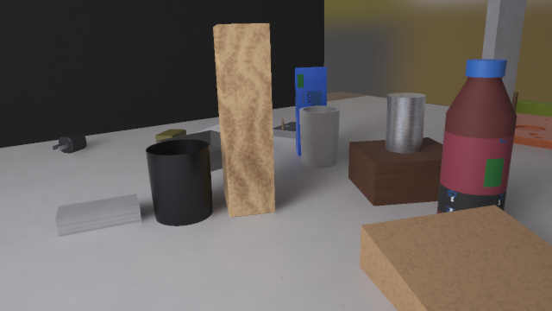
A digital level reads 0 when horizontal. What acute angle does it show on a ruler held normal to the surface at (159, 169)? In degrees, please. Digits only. 0
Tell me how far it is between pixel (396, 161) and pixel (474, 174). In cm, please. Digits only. 9
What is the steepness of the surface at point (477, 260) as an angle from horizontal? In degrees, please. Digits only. 9
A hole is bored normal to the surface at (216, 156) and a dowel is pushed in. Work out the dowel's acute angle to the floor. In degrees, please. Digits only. 0
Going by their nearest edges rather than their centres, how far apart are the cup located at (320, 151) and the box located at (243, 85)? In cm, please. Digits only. 10
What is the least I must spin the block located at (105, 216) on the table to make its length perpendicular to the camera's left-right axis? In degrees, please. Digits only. 67
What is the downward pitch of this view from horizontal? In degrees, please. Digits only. 16
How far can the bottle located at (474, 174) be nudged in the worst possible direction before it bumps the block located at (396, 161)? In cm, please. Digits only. 3
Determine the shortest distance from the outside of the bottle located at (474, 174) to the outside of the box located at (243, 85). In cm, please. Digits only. 16
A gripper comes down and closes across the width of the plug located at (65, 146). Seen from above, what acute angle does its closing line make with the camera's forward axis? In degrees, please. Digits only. 73
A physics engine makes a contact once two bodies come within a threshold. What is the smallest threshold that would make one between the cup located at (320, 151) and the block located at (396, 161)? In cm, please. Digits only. 5
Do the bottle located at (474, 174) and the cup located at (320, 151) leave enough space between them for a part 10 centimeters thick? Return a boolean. True
